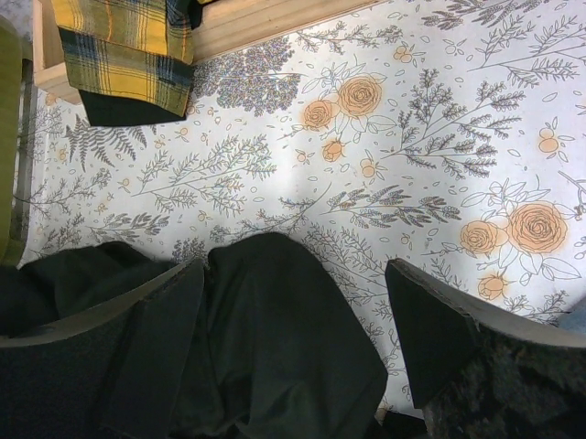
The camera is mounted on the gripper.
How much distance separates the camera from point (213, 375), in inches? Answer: 11.7
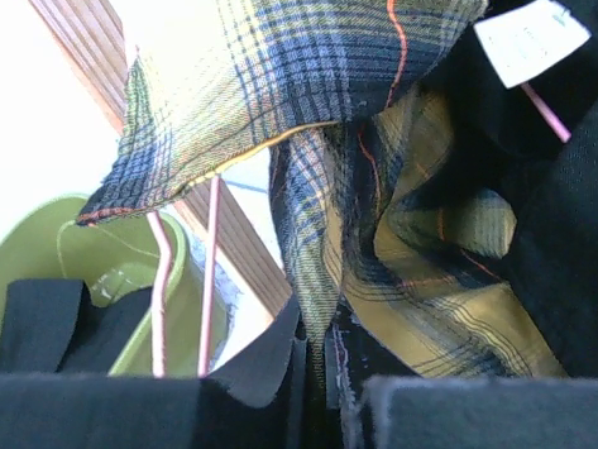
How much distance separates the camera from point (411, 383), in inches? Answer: 1.3
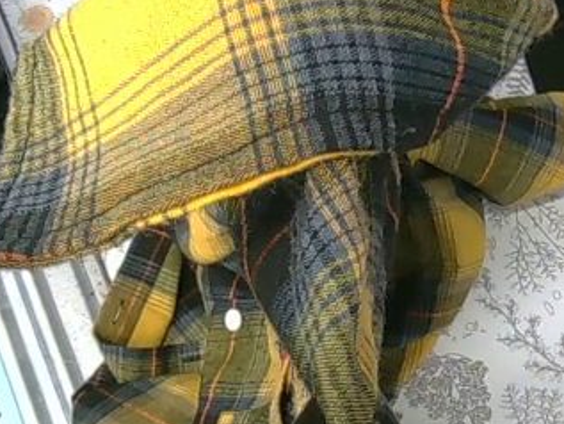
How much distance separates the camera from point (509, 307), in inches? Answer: 18.8
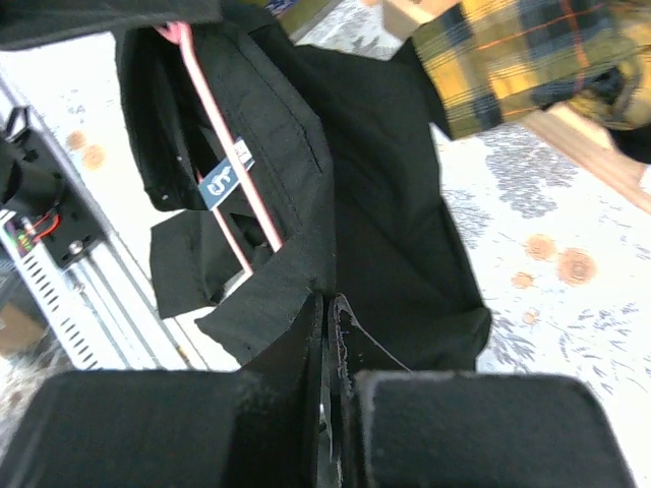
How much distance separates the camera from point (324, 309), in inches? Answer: 4.7
